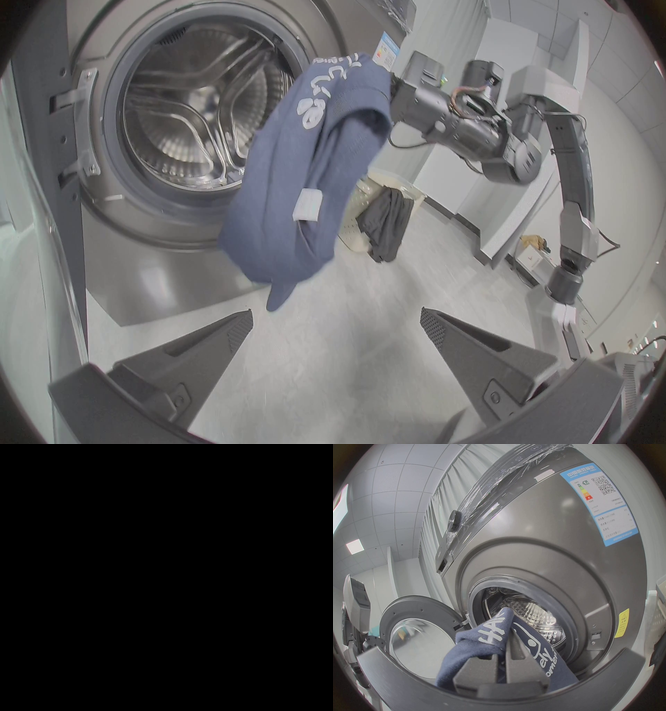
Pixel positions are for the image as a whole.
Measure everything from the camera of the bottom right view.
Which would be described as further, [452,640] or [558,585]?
[452,640]

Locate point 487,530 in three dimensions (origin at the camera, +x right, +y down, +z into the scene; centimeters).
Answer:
(-2.3, -8.3, 14.9)

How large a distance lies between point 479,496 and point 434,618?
15.07 inches

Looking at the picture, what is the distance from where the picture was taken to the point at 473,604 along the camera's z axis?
0.273 metres

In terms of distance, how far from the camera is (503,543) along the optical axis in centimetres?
14.1

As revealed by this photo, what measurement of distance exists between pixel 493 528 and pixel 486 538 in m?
0.023

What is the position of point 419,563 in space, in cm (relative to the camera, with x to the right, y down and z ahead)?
(-339.4, -58.8, 298.0)

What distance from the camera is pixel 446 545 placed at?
24.7 cm

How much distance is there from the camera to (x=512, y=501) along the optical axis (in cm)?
10.8

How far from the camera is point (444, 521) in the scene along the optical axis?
3.762 feet

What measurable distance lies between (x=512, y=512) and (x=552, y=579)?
11.2 centimetres

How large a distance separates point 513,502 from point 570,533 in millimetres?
89

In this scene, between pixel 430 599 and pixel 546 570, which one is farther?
pixel 430 599

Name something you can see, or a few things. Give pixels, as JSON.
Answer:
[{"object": "navy garment", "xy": [485, 638]}]

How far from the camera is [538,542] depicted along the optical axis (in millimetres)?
110

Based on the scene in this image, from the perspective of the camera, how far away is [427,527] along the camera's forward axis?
1.565m

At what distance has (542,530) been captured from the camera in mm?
100

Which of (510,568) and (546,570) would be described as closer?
(546,570)
